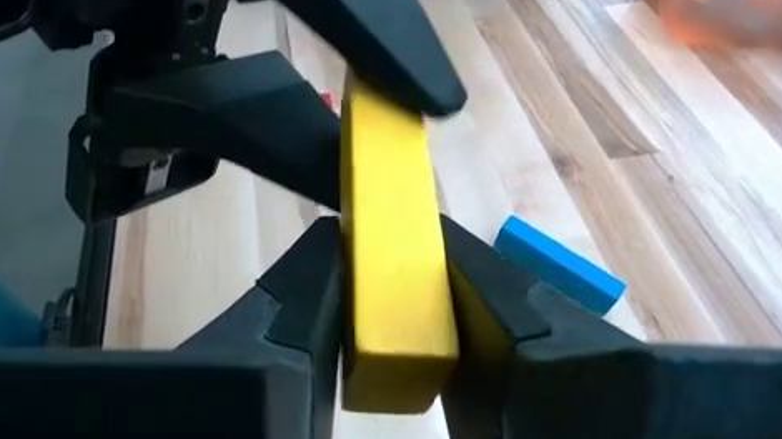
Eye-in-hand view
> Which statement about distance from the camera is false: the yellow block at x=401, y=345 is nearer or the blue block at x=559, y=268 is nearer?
the blue block is nearer
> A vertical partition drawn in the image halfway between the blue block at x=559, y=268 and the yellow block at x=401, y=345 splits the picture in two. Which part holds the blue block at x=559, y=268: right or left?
right
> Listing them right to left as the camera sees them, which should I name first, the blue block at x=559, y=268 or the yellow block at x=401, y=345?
the blue block
